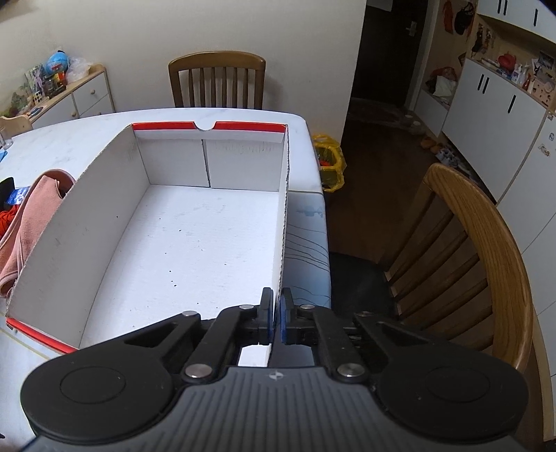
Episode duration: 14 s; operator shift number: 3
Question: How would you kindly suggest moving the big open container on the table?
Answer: Hold opposite sides and keep it level

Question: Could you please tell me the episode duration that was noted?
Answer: The noted episode duration is 14 seconds.

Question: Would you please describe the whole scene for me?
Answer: A large, empty white box with red edging sits on a table in what looks like a home interior. Wooden chairs stand around the table, with white cabinets to the right and a doorway in the background. Part of a black gripper is visible at the bottom of the view.

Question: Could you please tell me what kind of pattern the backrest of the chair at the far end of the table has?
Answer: Vertical slats

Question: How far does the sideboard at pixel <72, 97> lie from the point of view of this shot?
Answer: 0.778 meters.

